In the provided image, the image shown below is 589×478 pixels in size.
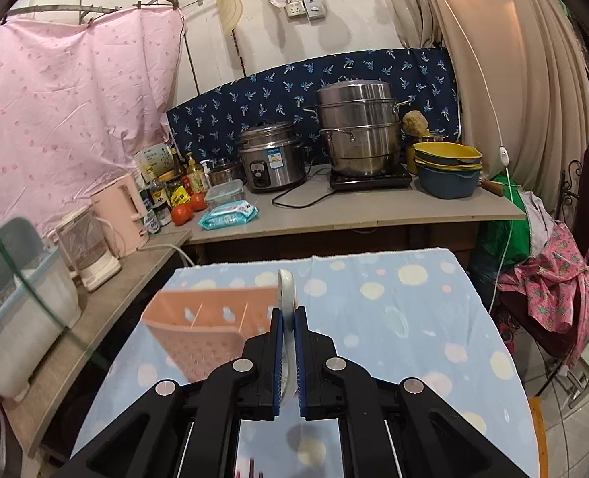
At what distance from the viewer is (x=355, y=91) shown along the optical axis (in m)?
0.66

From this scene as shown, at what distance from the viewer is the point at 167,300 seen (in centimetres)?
29.2

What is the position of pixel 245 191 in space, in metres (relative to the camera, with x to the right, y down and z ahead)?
(-0.207, -0.206, 1.040)

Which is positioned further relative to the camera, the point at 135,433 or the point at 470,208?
the point at 470,208

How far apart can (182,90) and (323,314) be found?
140.4cm

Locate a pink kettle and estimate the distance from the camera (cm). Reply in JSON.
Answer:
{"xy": [120, 213], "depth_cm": 65.0}

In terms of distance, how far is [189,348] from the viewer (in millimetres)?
252

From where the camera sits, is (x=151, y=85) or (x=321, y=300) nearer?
(x=321, y=300)

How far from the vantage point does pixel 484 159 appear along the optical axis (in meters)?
0.82

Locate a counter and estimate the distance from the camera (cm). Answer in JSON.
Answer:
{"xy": [347, 213], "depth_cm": 68.5}

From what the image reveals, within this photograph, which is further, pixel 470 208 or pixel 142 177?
pixel 142 177

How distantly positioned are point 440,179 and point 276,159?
576 millimetres

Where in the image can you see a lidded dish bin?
[14, 306]

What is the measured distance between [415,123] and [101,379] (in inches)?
46.58

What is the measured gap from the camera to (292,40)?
0.95 metres

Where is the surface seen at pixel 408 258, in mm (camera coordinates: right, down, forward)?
(247, 39, 498)

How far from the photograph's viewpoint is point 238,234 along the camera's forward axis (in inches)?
27.92

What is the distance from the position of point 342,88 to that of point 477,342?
74.3 centimetres

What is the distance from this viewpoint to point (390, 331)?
1.137ft

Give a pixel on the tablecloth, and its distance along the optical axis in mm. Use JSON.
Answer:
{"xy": [408, 326], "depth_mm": 347}

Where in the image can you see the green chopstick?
(17, 273)

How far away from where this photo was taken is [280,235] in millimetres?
718

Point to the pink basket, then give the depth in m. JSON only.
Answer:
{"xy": [210, 330], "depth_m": 0.225}
